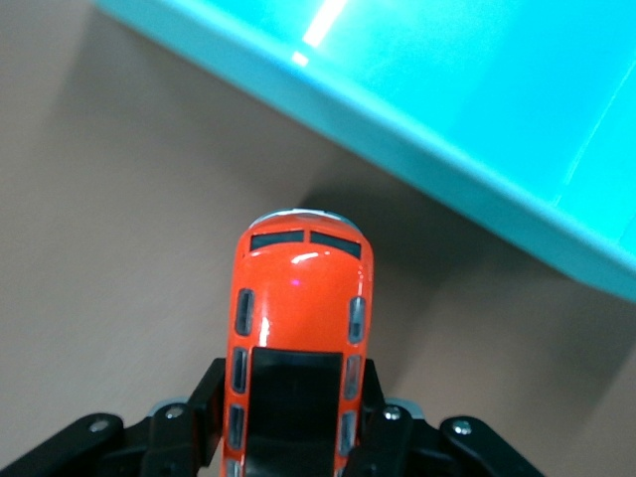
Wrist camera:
**Question:** the depth at the bus near <298, 338> in meters? Round it. Answer in JSON.
**Answer:** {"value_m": 0.12}

**Question:** Give me the depth of the point at <506, 456>. Measure in meters. Round it. Answer in JSON.
**Answer:** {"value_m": 0.09}

**Question:** What's the range from the camera to the point at <381, 53> in meters? Round it. Answer in JSON.
**Answer:** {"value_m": 0.20}

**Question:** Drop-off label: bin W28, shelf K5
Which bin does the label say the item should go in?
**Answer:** The label says it should go in bin W28.

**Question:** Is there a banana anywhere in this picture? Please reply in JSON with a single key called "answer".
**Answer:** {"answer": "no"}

**Question:** Determine whether the point at <275, 96> is positioned at a distance of less than 0.41 metres from the camera. Answer in JSON.
**Answer:** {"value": true}

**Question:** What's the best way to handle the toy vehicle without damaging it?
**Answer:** Hold it gently by its sides and avoid squeezing too hard.

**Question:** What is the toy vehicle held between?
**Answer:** The black gripper's jaws

